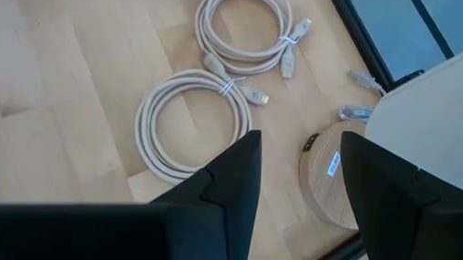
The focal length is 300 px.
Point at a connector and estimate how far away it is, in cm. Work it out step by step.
Position in the image: (255, 97)
Endpoints: (242, 92), (268, 101)
Span in pixels = sqrt((268 - 242)**2 + (101 - 92)**2) = 28 px
Real span ~ 3.7 cm
Distance from the camera = focal length * real span / span in pixels = 300 * 3.7 / 28 = 39.6 cm
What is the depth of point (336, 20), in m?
0.507
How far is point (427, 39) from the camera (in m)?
1.732
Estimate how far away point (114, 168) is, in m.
0.347
